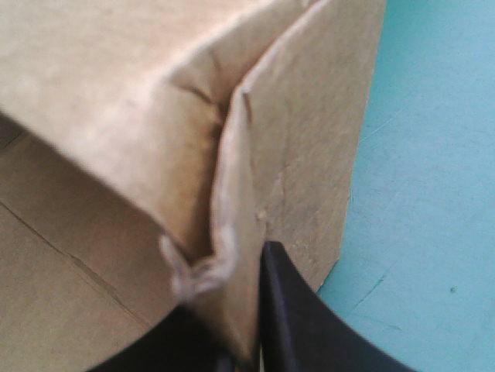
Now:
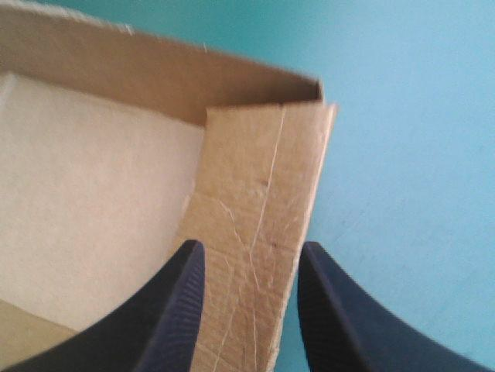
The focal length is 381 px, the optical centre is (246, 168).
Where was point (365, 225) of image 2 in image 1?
[396, 137]
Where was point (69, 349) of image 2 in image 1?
on the gripper
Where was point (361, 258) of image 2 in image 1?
[389, 168]
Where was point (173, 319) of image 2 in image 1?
on the gripper
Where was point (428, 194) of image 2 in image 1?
[469, 111]
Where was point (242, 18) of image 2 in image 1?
out of view
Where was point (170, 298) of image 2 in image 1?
on the gripper
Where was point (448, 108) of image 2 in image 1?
[493, 34]
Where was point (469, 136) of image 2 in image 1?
out of view
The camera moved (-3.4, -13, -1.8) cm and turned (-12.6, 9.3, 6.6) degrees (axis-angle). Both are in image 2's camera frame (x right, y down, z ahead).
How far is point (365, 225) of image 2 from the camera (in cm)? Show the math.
In image 1: (396, 137)
Lens distortion: small
Corrected for the turn = (396, 137) rotated by (12.6, -9.3, -6.6) degrees = (324, 40)
Shift in y = 40 - 225 = -185 px
Pixels from centre = 40 - 168 = -128 px
Depth = (focal length * move down - pixels from centre * move ahead) / shift = (381 * (-13) - (-128) * (-1.8)) / (-185) = (-4953 - 230.4) / (-185) = -5183.4 / (-185) = 28.0 cm
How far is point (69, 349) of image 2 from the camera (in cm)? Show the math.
In image 1: it moves with the camera, so can't triangulate
Depth by eye ≈ 6.4 cm
